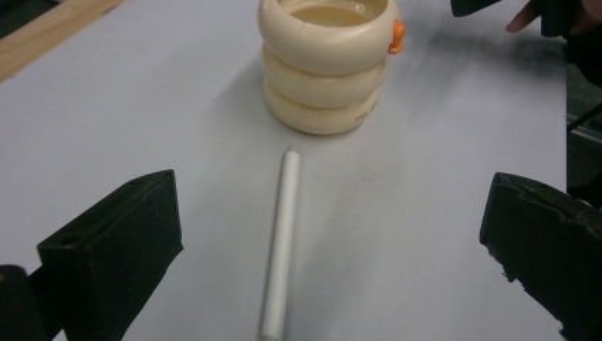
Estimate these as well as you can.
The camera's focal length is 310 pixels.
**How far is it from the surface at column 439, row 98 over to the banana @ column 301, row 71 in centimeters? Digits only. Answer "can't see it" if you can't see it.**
can't see it

